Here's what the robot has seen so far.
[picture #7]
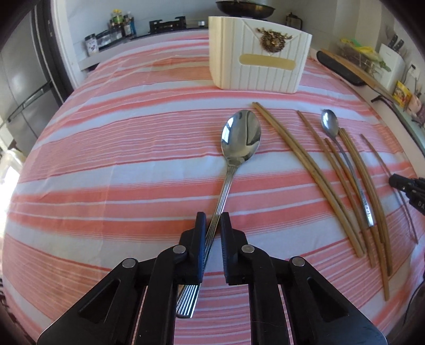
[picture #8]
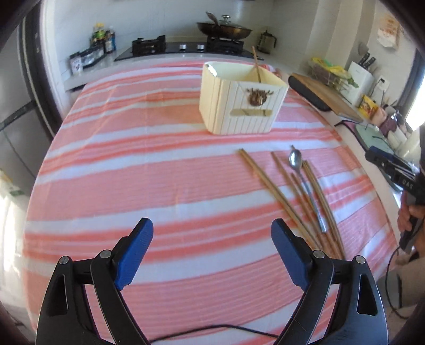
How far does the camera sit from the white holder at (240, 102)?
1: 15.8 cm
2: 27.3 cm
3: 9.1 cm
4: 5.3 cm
2

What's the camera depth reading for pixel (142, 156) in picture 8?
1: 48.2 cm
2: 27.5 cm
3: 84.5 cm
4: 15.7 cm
2

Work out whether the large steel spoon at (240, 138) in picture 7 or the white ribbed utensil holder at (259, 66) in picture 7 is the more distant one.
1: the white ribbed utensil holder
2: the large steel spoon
1

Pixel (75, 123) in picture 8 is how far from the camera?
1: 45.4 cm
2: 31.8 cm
2

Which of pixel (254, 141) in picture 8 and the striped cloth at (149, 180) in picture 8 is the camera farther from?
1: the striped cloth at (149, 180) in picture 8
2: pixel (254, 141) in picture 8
2

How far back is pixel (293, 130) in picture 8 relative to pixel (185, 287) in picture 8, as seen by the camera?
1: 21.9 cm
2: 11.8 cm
1

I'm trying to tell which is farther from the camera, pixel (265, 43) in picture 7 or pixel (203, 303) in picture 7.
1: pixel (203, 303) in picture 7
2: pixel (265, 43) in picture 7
2

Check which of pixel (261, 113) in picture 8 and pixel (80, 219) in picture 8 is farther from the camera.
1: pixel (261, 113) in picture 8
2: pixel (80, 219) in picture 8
1

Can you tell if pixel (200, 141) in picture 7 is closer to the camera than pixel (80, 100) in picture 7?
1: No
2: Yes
2

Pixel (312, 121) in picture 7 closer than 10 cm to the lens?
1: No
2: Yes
1

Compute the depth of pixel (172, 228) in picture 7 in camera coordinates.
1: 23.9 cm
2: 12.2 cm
2

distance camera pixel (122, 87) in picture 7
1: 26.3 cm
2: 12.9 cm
1

